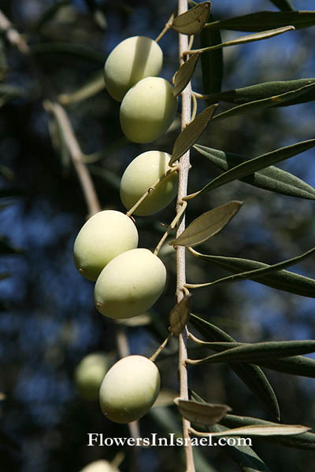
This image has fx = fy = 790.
the unripe olive near column 130, row 284_width ... 1.8 cm
measured depth of the narrow green leaf near column 258, row 430 ... 22.8 cm
camera range to the olive twig near column 170, row 228 ... 23.8 cm
